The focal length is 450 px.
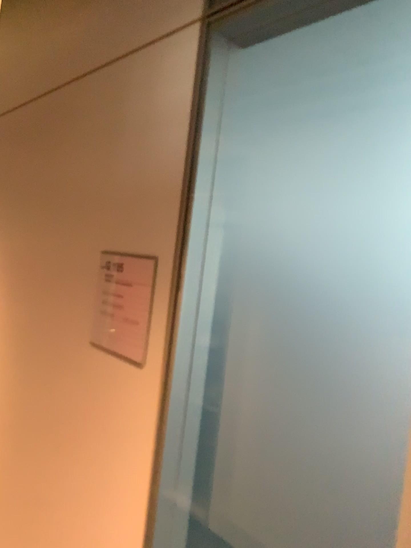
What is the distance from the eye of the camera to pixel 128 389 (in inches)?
35.6

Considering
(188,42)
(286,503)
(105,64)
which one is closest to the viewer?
(286,503)

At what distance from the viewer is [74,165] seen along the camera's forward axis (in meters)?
1.17

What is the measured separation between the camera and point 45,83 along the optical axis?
1363 mm

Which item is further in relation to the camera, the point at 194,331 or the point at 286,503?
the point at 194,331

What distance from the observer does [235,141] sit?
2.85ft

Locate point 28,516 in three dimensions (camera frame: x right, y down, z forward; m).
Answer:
(-0.48, 0.67, 1.22)

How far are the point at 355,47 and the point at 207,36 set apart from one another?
264 mm

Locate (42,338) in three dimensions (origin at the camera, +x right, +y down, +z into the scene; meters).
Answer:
(-0.44, 0.19, 1.24)

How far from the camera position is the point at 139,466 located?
860 millimetres

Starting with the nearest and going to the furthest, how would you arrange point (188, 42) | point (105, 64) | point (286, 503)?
point (286, 503), point (188, 42), point (105, 64)

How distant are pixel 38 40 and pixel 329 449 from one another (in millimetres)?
1428

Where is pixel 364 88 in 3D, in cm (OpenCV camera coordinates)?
(24, -27, 68)

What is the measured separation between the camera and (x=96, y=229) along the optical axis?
1059 mm

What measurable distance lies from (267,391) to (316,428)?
11 centimetres

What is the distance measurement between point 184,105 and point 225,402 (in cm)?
56

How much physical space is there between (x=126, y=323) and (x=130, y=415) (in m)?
0.18

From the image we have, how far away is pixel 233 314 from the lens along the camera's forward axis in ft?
2.80

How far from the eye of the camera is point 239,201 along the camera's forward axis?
0.86 m

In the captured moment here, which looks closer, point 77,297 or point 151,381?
point 151,381

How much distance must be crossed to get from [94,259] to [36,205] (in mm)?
418

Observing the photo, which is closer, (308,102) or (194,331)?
(308,102)

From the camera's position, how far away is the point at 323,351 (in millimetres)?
702
